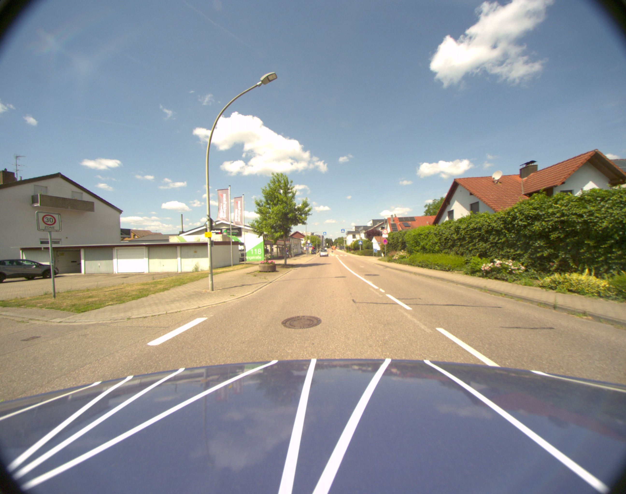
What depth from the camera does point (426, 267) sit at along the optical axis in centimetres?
1464

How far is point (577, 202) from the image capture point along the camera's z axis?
657 centimetres

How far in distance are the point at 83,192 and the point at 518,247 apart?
3971 centimetres

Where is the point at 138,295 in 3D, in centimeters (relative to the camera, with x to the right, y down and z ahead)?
(-691, 179, 865)

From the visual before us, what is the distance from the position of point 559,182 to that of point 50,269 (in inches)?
1451

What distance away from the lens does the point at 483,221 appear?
10671 millimetres

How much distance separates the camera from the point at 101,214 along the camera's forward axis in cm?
2740

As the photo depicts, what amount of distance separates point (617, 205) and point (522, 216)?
8.95 ft

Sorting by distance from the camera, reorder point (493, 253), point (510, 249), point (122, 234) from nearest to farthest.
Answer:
point (510, 249)
point (493, 253)
point (122, 234)

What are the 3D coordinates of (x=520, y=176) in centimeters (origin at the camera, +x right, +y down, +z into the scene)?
(1895, -667, 2018)

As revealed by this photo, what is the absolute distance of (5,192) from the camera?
2060cm

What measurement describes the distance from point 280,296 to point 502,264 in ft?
29.0

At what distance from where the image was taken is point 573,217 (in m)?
6.55

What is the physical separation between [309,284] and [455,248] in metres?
9.71

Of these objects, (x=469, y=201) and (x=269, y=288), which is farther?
(x=469, y=201)

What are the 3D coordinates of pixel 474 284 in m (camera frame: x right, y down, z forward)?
(6.53, 1.44, 8.96)

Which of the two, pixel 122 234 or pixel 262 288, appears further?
pixel 122 234

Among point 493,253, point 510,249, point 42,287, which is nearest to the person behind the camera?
point 510,249

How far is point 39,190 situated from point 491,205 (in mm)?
42140

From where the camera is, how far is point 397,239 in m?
24.0

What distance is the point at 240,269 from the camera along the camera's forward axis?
683 inches

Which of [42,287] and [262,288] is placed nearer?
[262,288]

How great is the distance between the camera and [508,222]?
903cm
